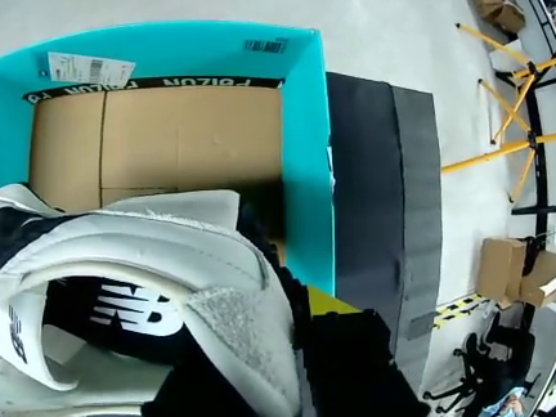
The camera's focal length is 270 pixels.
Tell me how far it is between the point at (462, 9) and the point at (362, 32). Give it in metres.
Around 1.311 metres.
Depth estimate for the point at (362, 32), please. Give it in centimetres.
Around 121.3 centimetres.
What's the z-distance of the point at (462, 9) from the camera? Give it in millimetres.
Around 1409 millimetres.
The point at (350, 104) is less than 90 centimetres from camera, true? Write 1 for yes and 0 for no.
1
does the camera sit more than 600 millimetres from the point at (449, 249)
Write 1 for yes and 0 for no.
1
